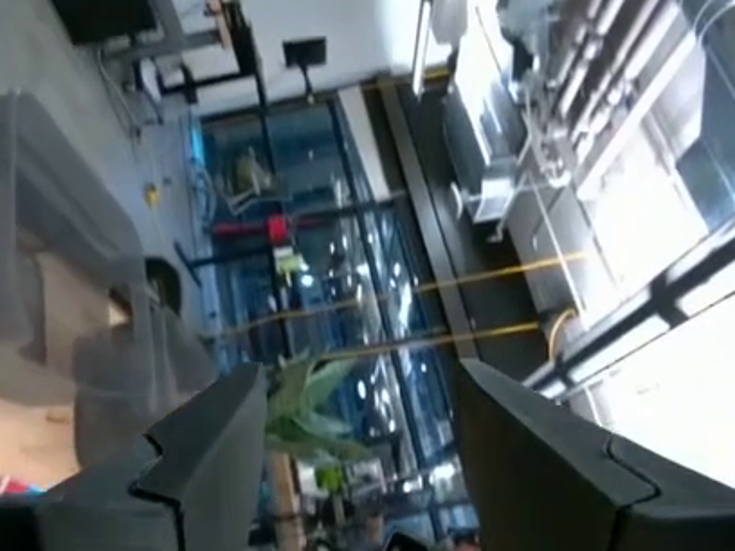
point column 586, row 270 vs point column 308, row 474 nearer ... point column 308, row 474
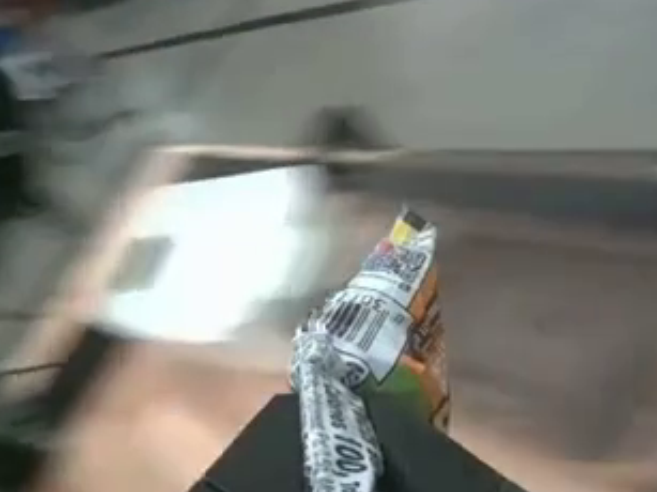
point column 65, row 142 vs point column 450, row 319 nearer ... point column 450, row 319
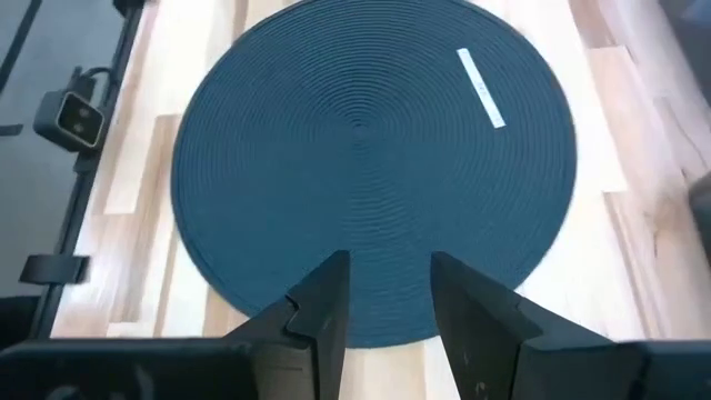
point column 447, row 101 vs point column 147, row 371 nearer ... point column 147, row 371
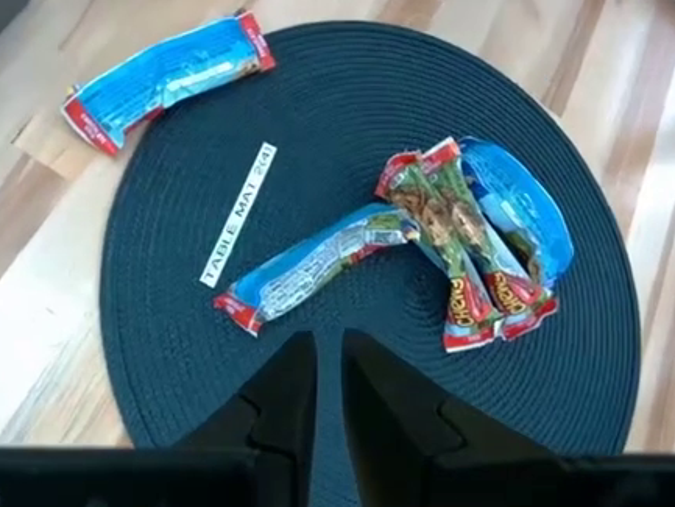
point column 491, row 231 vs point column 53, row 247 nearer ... point column 53, row 247
